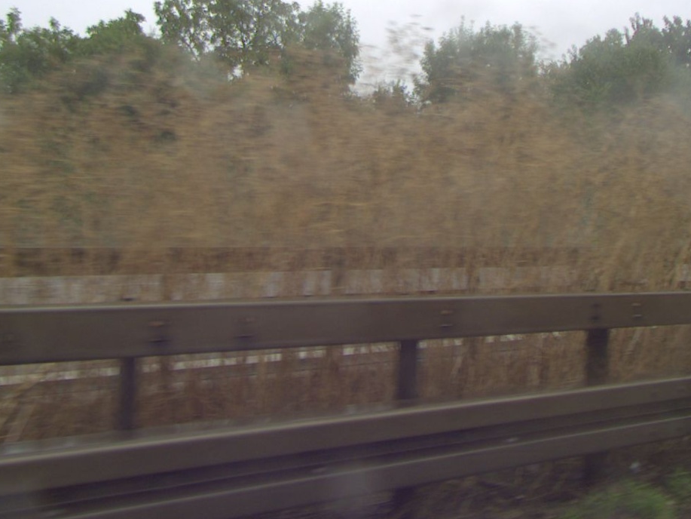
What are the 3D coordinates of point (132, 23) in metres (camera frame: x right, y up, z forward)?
(-1.21, 1.29, 4.10)

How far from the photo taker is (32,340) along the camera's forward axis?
252cm

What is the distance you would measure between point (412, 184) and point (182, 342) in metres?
1.58

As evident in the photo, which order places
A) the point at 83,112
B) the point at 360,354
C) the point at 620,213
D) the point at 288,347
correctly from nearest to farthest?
the point at 288,347 → the point at 83,112 → the point at 360,354 → the point at 620,213

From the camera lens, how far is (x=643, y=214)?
4.66 meters

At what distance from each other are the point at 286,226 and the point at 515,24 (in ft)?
7.21

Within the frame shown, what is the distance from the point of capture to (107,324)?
103 inches

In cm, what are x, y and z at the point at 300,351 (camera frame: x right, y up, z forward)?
(-23, -44, 372)

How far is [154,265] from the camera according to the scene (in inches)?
131

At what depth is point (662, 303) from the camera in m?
4.60

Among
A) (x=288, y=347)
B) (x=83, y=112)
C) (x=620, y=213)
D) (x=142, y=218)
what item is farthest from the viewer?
(x=620, y=213)

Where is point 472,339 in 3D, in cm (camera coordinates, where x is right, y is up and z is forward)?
(73, -44, 434)

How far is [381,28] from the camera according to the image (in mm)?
4025

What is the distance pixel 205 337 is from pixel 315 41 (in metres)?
2.01

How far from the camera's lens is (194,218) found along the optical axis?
331 cm

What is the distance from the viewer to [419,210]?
3692mm

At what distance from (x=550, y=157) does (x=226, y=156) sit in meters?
1.78

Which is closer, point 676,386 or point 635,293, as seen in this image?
point 676,386

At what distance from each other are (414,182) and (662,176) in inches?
72.2

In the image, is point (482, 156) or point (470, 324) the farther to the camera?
point (482, 156)

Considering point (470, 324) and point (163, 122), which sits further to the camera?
point (163, 122)

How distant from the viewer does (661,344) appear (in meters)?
5.42

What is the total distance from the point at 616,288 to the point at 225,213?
2.29 metres
